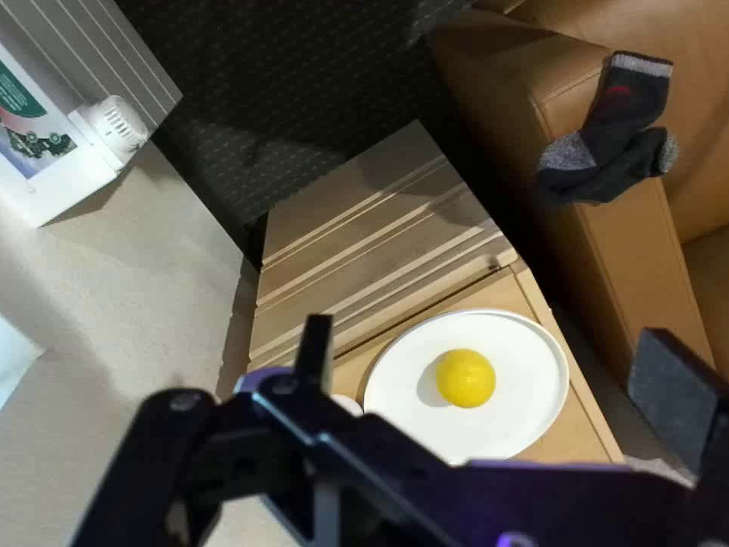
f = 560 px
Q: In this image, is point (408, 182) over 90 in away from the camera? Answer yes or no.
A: no
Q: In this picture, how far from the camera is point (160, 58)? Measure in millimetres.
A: I'd say 1142 mm.
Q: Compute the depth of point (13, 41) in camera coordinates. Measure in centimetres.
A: Point (13, 41) sits about 61.4 cm away.
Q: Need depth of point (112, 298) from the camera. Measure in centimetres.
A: 76.9 cm from the camera.
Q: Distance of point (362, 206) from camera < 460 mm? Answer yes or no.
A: no
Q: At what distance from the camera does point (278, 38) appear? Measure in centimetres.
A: Looks like 114.5 cm.
